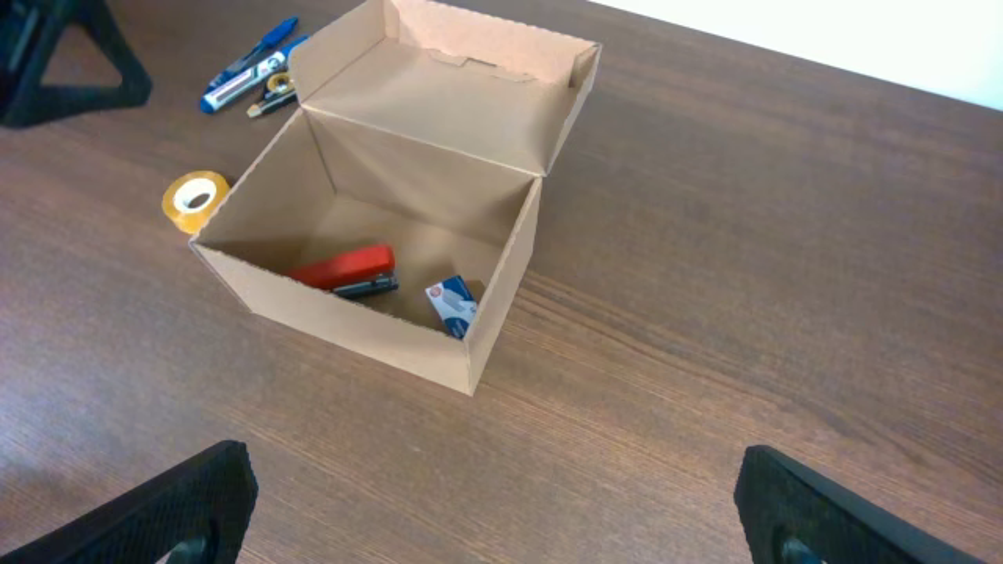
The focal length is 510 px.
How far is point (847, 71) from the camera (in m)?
0.560
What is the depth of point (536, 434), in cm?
36.2
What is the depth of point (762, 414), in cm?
37.0
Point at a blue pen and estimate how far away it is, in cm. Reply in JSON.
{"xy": [248, 79], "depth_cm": 52.3}
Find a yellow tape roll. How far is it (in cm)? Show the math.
Position in the image: (196, 193)
Opposite edges: (174, 222), (210, 172)
Span in pixels = √((210 − 174)² + (222 − 172)²) = 62 px
True span ≈ 5.4 cm
Depth = focal length × true span ÷ span in pixels = 510 × 5.4 ÷ 62 = 44.4 cm
